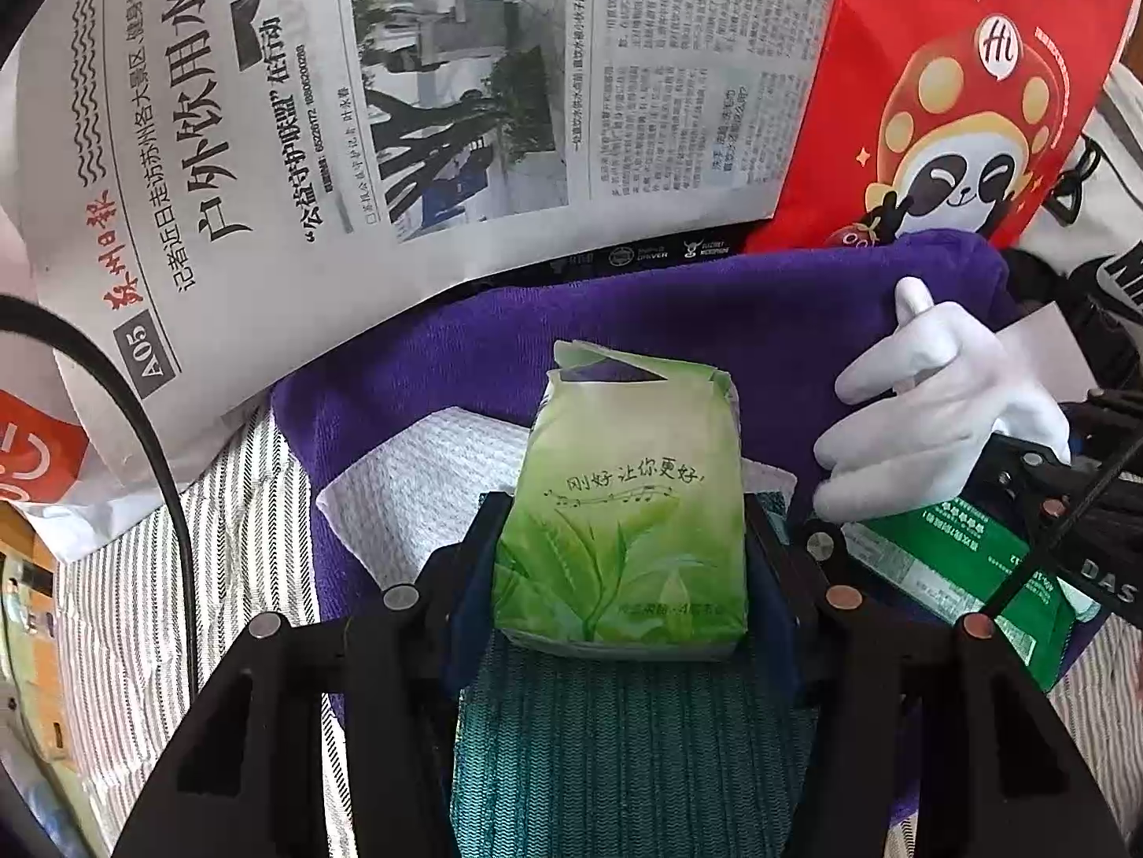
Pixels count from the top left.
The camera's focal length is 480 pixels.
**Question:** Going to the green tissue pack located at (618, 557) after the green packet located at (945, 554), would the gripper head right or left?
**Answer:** left

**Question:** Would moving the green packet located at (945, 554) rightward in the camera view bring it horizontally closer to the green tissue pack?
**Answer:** no

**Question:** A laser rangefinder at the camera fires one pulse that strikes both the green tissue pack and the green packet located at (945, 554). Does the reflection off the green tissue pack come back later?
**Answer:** no

